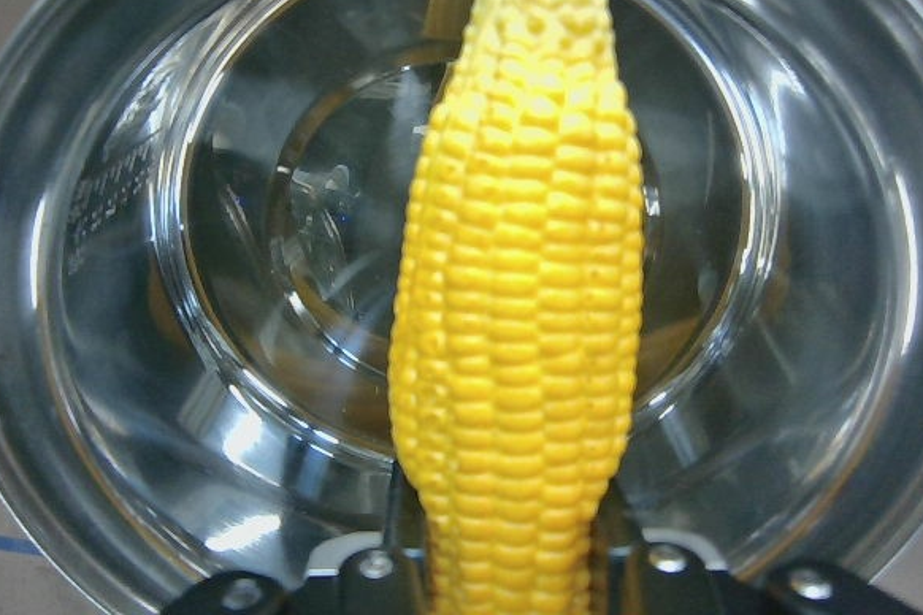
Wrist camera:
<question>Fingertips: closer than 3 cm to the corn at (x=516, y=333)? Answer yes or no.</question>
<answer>No</answer>
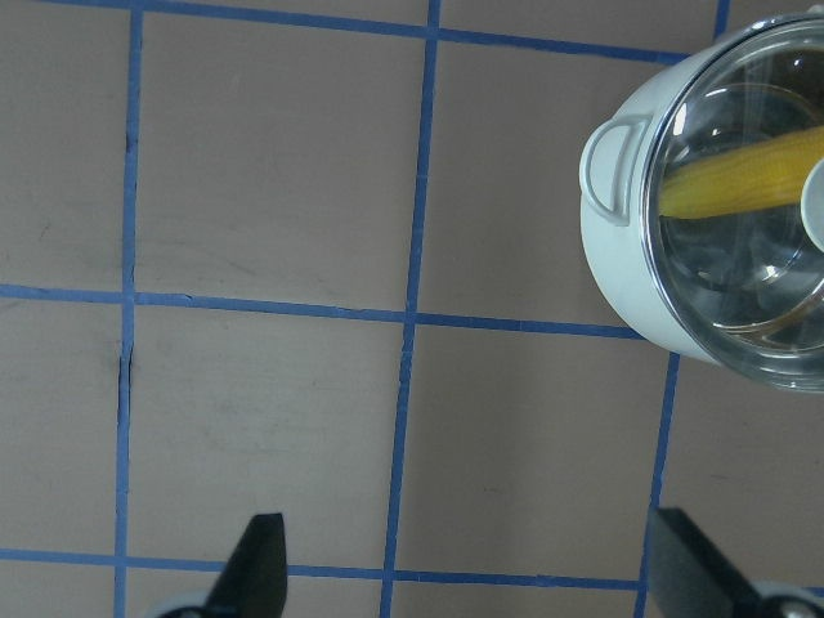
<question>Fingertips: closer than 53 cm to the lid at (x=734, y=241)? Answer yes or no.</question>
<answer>Yes</answer>
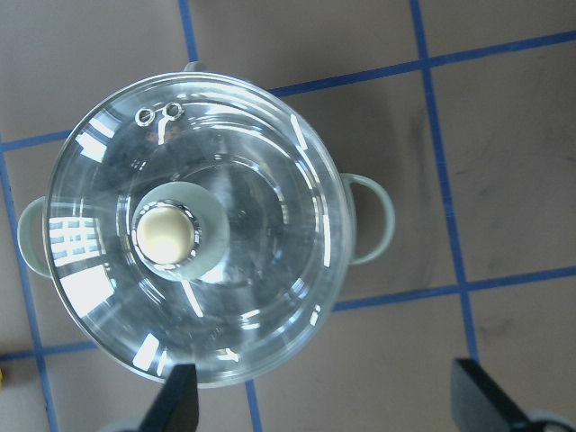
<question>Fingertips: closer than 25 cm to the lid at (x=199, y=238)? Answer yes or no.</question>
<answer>Yes</answer>
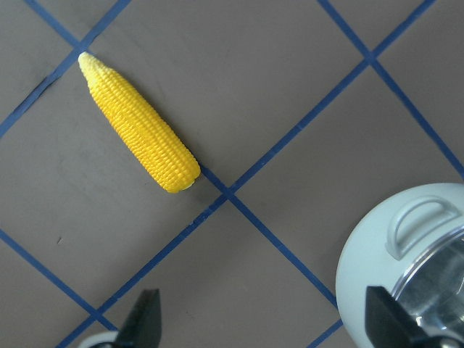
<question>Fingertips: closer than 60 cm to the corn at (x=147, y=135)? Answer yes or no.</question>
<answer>Yes</answer>
